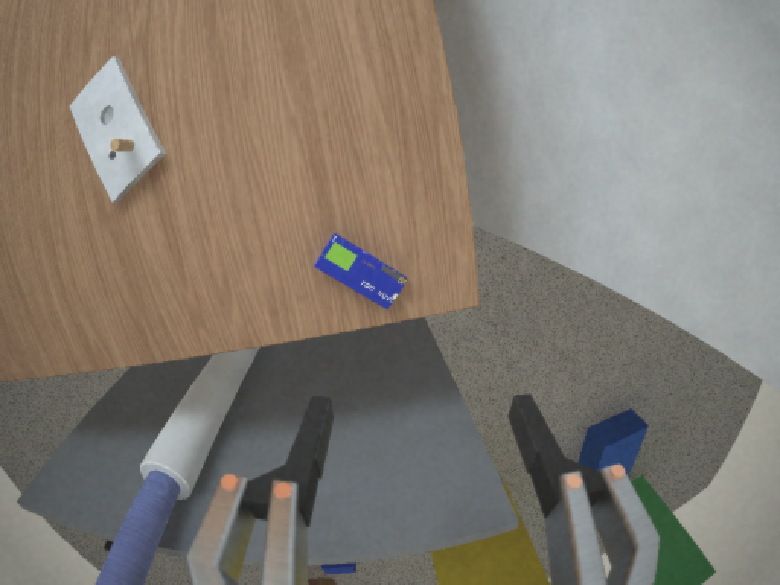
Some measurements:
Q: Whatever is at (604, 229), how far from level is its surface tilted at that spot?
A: Roughly 90°.
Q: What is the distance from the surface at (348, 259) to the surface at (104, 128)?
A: Roughly 11.7 inches.
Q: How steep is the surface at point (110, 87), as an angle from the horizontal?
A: Roughly 0°.
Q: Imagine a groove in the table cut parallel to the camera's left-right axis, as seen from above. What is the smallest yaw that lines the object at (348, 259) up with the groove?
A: Roughly 34°.
